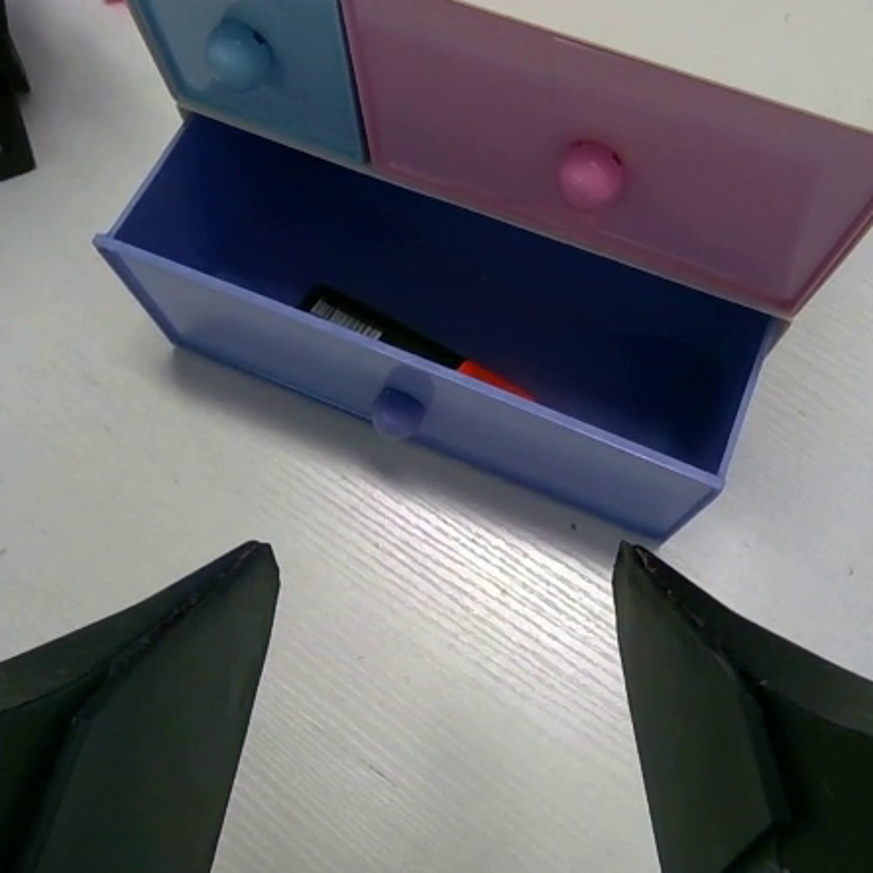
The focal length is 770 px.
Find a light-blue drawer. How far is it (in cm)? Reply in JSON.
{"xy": [260, 59], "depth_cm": 23.1}
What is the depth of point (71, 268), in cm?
34.3
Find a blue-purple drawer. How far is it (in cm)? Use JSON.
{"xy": [636, 364], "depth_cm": 33.0}
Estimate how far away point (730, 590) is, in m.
0.301
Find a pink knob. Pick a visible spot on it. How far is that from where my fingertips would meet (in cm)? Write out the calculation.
Where the fingertips would meet: pixel (443, 561), depth ~ 14.9 cm
Pink knob: pixel (590, 174), depth ~ 21.5 cm
Ahead = object depth - fingertip depth = 21.5 - 14.9 = 6.6 cm
Right of the fingertips ~ 3.8 cm
Down from the fingertips ~ -10.1 cm
Total distance = sqrt(ahead**2 + right**2 + down**2) = sqrt(6.6**2 + 3.8**2 + (-10.1)**2) = 12.6 cm
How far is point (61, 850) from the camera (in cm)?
7.3
